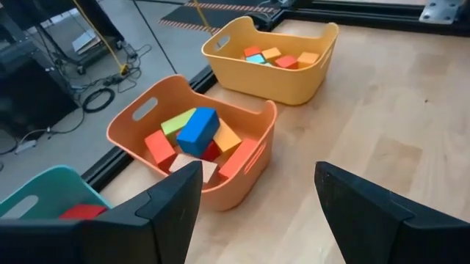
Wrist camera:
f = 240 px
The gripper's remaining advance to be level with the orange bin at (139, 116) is 24 cm.
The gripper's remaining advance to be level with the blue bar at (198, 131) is 19 cm.
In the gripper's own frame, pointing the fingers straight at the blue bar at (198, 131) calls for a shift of 6 cm to the left and 4 cm down.
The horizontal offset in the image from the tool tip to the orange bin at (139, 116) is 16 cm to the left.
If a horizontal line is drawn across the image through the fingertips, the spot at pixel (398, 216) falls below it.
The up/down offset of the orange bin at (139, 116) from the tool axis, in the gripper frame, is 4 cm down.
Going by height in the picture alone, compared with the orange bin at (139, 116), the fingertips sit lower.
